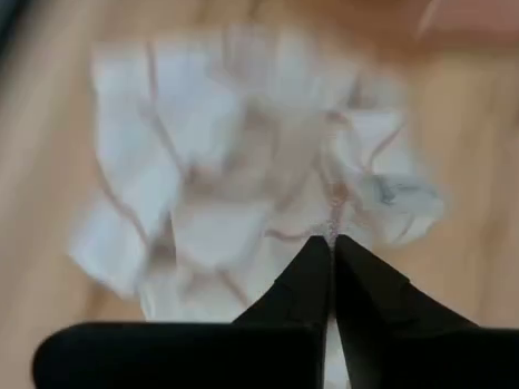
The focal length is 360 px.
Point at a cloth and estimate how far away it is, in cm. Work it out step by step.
Position in the image: (254, 154)
Edges: (96, 192), (409, 148)
Size in the image = sqrt((409 - 96)^2 + (192 - 148)^2) = 316 px
True size: about 27.9 cm
Distance from the camera = focal length * true size / size in the image = 360 * 27.9 / 316 = 31.8 cm
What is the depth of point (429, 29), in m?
0.37
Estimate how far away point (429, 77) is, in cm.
34.9
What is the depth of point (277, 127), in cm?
32.9
